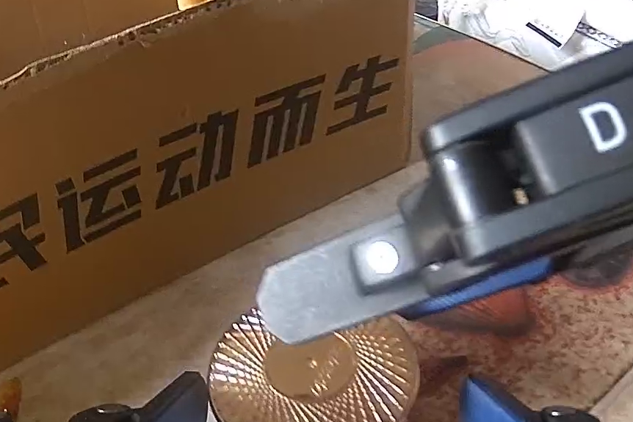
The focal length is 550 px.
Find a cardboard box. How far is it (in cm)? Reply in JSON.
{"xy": [20, 165], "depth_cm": 16.1}
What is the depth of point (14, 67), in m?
0.318
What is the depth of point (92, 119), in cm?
16.9
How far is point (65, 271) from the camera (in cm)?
19.5
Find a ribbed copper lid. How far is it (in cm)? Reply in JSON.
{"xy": [314, 411], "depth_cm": 12.9}
